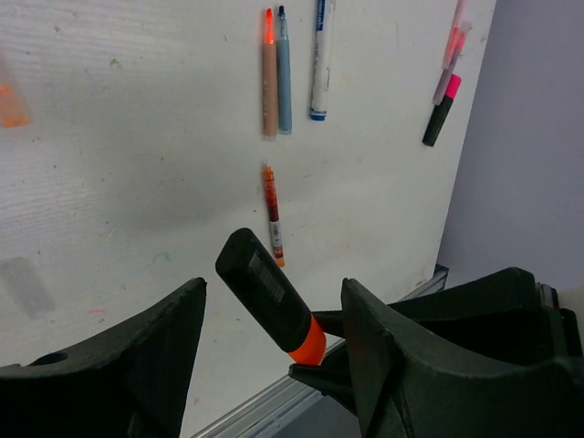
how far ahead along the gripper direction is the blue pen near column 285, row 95 21.4 centimeters.
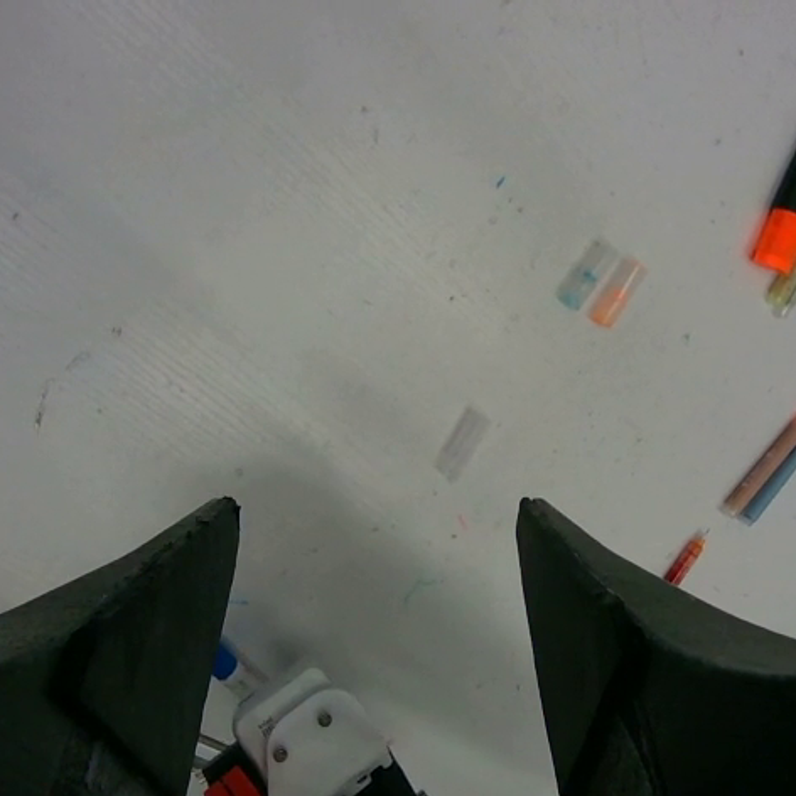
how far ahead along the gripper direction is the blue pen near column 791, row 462 19.6 centimeters.
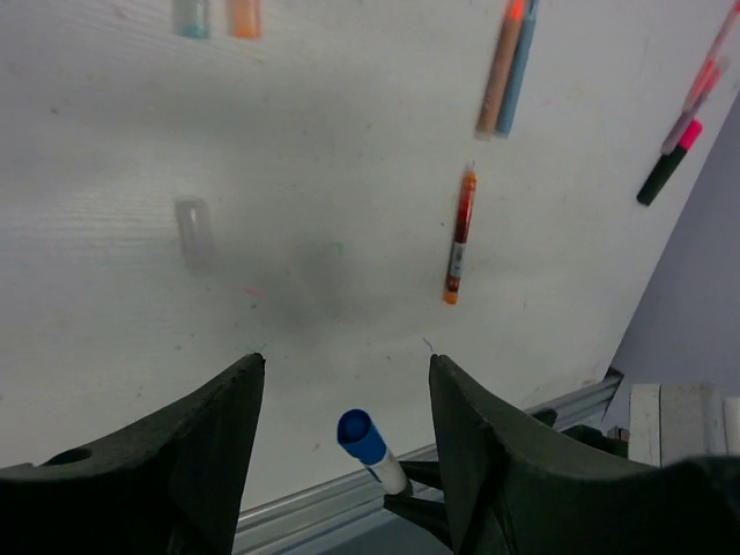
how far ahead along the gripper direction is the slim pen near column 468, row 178 20.8 centimeters.
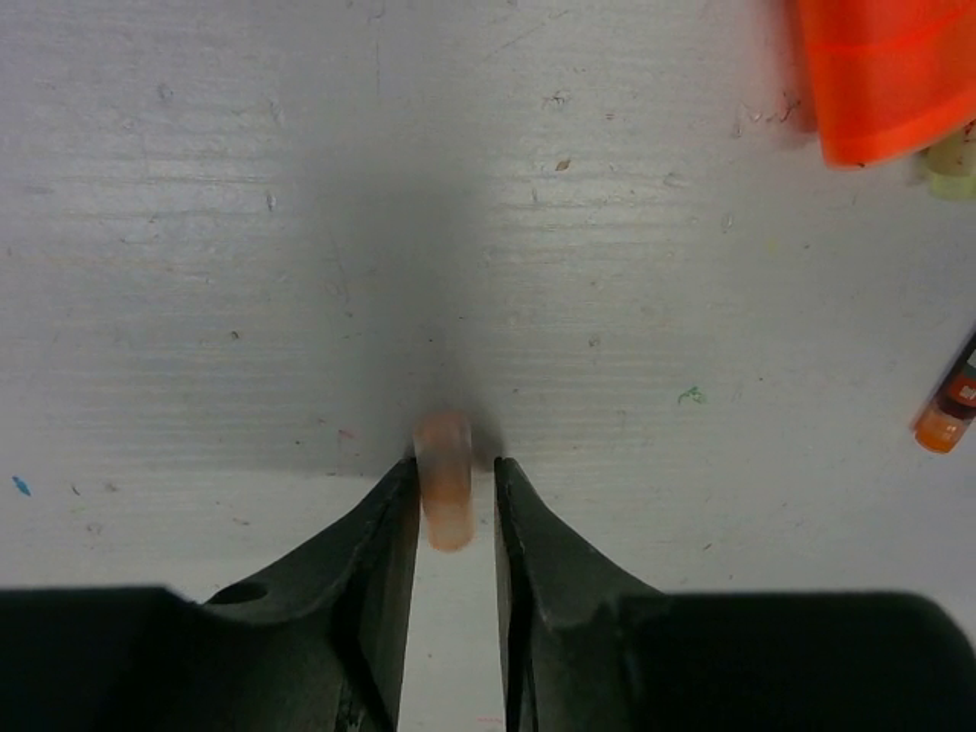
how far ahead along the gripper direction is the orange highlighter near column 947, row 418 1.5 centimeters.
